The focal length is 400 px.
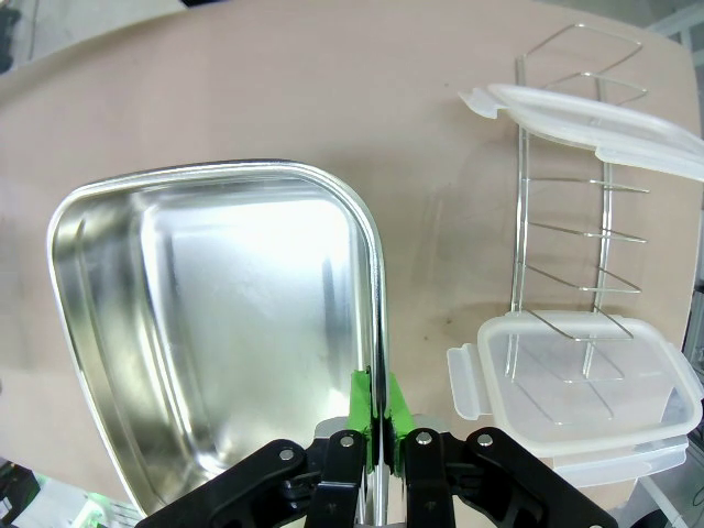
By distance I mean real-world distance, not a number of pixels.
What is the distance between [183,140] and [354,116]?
0.517 ft

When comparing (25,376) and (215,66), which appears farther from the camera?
(25,376)

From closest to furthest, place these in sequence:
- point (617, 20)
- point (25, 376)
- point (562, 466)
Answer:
1. point (562, 466)
2. point (617, 20)
3. point (25, 376)

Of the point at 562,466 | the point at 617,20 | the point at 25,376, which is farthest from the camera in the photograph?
the point at 25,376

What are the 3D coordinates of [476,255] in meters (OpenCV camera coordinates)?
(0.109, -0.016, 0.337)

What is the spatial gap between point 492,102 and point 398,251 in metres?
0.164

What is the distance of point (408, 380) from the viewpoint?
0.366 meters

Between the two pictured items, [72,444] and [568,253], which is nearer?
[568,253]

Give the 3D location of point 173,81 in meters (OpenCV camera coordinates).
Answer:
(-0.168, -0.179, 0.318)

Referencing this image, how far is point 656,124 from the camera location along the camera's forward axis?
0.636 ft

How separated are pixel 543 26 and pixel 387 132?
18.5cm

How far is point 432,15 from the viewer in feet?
0.963

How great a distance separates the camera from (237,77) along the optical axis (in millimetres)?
315

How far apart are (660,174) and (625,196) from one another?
5.5cm

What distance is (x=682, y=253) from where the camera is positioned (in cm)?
32.2

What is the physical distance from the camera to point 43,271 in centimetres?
36.7

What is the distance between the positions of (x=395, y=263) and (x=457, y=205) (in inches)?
2.88

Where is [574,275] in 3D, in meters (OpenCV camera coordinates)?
(0.208, 0.002, 0.335)

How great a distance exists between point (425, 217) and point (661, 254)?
0.259 m

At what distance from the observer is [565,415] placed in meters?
0.368

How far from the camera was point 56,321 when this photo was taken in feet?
1.246

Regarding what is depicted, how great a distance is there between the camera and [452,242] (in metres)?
0.336
